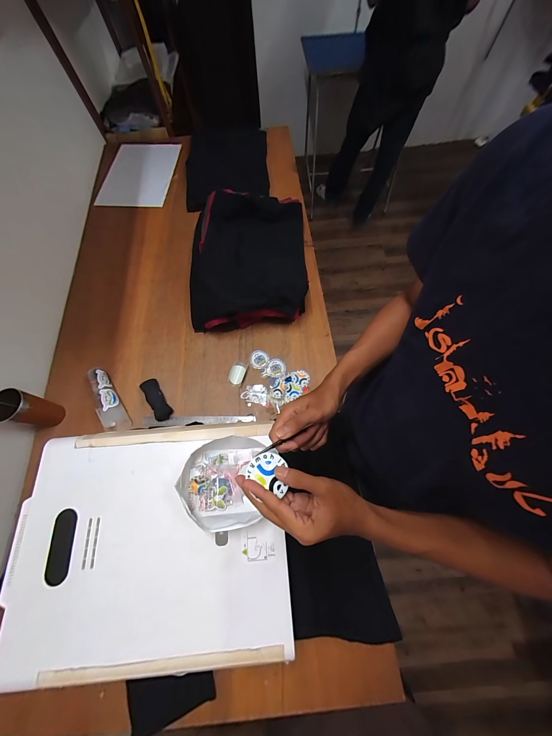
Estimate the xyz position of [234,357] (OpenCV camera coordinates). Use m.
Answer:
(-0.130, -0.031, 0.797)

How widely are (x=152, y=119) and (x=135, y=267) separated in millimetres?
796

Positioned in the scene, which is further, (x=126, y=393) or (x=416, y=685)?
(x=416, y=685)

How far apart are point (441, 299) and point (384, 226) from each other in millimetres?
2105

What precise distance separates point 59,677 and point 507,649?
5.549ft

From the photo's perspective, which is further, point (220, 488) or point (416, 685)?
point (416, 685)

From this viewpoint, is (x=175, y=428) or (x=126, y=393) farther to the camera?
(x=126, y=393)

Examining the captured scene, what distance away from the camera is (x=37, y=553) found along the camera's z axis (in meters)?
0.478

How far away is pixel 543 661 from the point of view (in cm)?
108.9

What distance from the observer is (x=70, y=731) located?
1.699ft

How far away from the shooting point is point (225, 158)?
4.265 feet

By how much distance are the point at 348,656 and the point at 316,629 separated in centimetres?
14.2

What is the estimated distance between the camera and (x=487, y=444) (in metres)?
0.247

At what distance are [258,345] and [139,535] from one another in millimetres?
549

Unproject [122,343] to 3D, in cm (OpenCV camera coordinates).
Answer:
(-49.6, -7.8, 82.6)

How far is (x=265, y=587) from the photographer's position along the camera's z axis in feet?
1.504

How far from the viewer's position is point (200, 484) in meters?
0.506

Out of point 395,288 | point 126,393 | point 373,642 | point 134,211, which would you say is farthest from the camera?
point 395,288

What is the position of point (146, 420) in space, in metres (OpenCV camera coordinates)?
(-0.370, 0.150, 0.731)

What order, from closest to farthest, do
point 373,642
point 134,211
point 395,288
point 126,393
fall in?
point 373,642
point 126,393
point 134,211
point 395,288

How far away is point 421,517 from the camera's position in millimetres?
333

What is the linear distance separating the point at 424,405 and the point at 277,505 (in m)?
0.226

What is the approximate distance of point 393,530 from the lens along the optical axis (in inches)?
12.32
